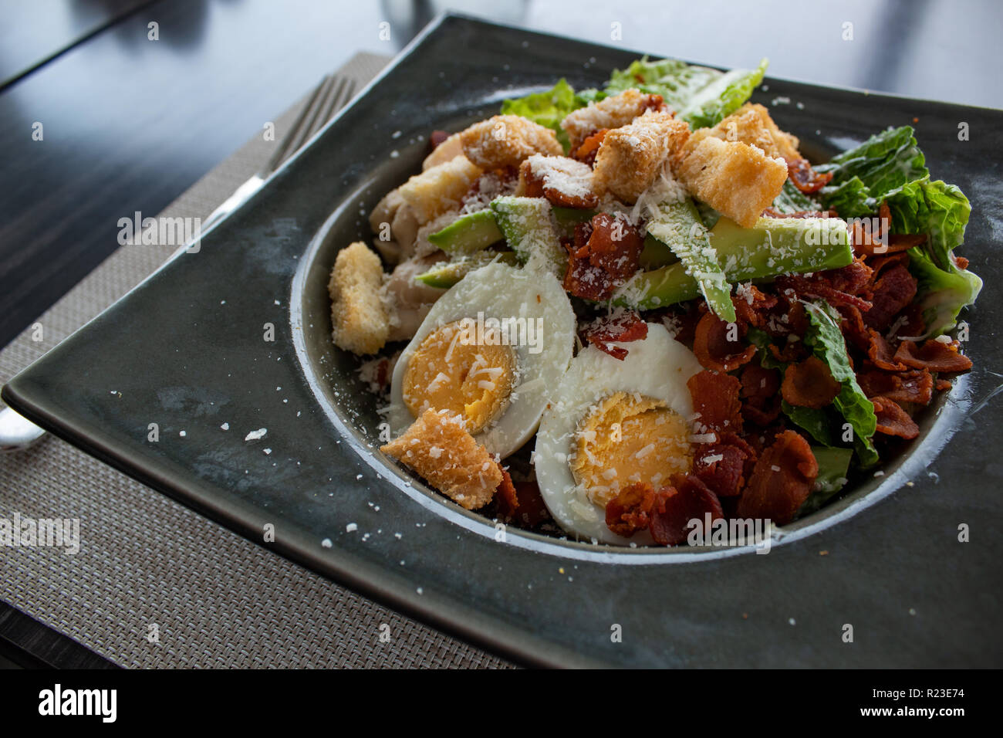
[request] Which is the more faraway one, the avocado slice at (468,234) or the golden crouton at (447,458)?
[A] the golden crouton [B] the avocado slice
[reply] [B] the avocado slice
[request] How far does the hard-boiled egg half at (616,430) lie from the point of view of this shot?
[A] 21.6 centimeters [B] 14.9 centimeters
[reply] [A] 21.6 centimeters
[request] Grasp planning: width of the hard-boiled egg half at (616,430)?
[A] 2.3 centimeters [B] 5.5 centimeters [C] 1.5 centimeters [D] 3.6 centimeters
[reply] [D] 3.6 centimeters
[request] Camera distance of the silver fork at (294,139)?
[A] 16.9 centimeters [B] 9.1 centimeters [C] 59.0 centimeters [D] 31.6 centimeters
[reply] [D] 31.6 centimeters
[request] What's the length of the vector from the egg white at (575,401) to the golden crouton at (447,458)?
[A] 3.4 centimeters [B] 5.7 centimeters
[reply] [A] 3.4 centimeters
